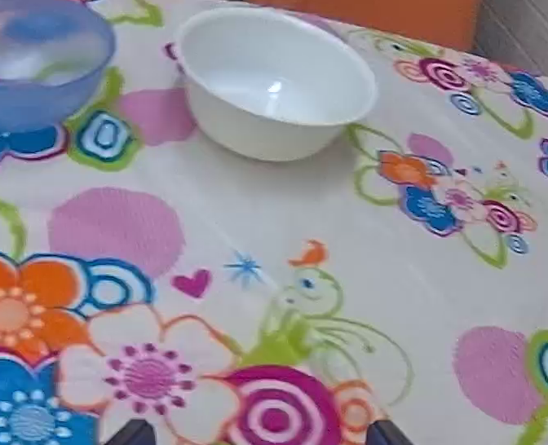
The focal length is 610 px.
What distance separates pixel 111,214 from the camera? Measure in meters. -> 0.287
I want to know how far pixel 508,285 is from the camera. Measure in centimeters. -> 33.6
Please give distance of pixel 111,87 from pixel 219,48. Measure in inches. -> 2.8
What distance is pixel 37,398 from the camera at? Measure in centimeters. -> 21.4
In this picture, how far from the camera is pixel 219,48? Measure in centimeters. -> 36.5
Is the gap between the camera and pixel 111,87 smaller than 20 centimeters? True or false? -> false
